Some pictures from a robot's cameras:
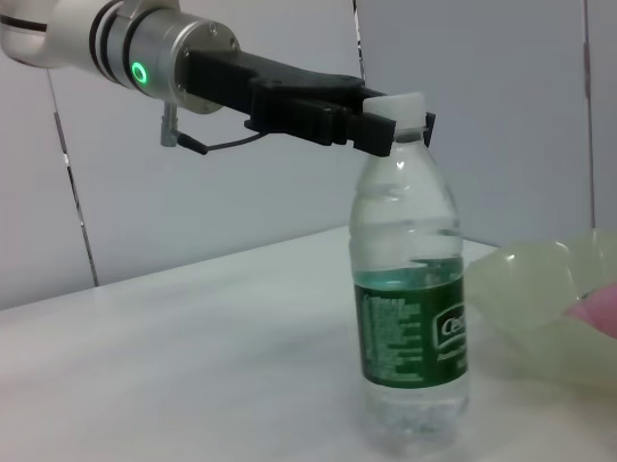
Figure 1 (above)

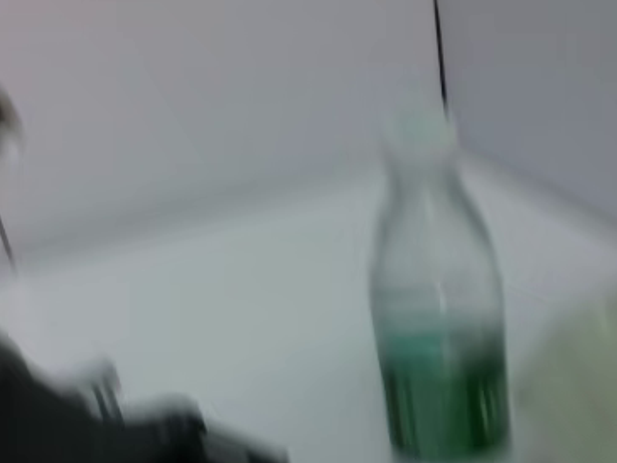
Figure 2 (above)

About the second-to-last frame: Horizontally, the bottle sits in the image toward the right.
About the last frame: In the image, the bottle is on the right.
